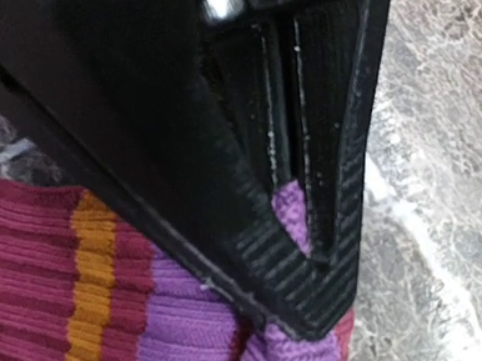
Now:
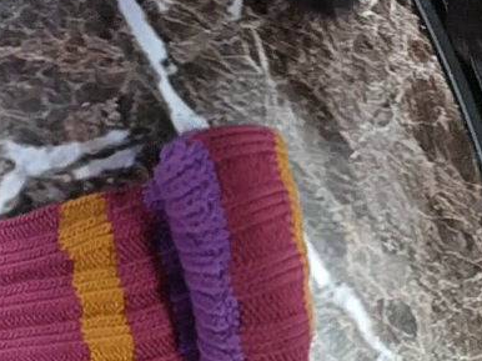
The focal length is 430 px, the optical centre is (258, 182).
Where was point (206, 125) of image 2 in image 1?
hidden
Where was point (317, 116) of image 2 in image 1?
hidden
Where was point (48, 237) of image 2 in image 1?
moved
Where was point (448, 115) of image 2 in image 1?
out of view
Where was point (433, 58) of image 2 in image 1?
out of view
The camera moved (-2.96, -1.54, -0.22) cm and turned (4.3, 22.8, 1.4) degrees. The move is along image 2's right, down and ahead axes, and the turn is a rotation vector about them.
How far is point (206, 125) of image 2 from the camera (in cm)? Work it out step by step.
Match in image 1: hidden, so can't triangulate
Estimated depth ≈ 10.6 cm
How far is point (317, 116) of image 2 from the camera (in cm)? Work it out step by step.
Match in image 1: hidden, so can't triangulate
Estimated depth ≈ 11.8 cm
